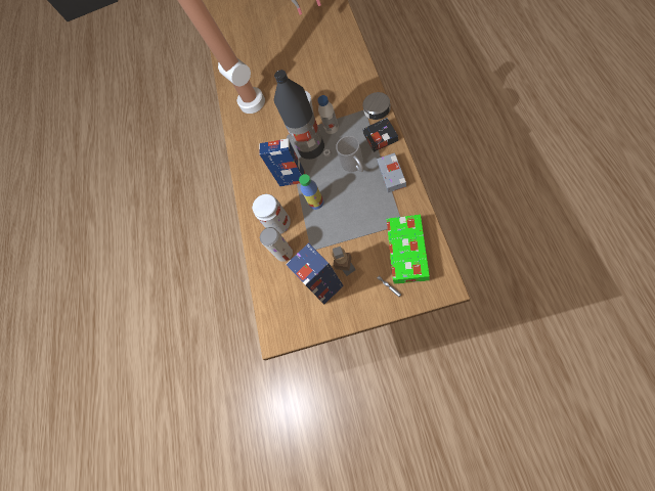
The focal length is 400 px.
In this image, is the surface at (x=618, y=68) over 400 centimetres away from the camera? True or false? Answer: False
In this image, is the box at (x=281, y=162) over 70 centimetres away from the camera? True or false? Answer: True
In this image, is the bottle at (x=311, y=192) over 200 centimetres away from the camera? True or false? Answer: False
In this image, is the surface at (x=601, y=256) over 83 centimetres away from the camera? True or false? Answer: True
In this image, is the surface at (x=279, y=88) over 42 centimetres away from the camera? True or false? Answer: True
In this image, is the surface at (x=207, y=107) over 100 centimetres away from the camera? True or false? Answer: True
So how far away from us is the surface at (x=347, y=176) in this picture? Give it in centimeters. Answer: 120.5 centimetres
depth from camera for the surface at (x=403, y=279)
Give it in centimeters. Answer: 101.9 centimetres
